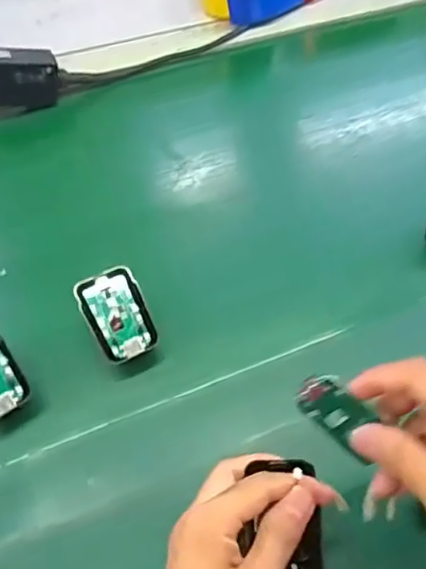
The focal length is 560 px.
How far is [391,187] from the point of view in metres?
0.895

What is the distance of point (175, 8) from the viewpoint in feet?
2.490

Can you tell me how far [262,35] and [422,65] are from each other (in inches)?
14.50

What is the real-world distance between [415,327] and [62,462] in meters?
0.688

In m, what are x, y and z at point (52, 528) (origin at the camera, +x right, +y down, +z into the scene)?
(-0.102, 0.157, 0.375)

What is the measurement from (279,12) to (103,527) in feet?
1.995

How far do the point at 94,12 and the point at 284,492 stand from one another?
0.666 m

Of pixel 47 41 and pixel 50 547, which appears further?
pixel 47 41

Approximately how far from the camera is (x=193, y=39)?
678mm

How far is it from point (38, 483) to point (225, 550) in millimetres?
152

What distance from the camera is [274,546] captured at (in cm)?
28.7

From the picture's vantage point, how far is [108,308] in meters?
0.431

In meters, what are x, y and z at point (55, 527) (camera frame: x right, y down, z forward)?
(-0.100, 0.157, 0.376)

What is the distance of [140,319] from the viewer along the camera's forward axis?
43.5 cm

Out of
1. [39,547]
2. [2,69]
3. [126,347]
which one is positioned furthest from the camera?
[2,69]

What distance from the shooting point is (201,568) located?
0.274 metres

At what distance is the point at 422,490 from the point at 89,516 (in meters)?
0.225

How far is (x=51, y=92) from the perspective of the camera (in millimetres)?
615

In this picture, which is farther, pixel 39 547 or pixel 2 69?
pixel 2 69

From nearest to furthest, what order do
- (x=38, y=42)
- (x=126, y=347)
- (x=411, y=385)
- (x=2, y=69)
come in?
(x=411, y=385) < (x=126, y=347) < (x=2, y=69) < (x=38, y=42)

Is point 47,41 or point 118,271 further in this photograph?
point 47,41

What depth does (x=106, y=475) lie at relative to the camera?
1.310 ft

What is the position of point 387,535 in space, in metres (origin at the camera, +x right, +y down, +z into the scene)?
(0.108, 0.154, 0.335)
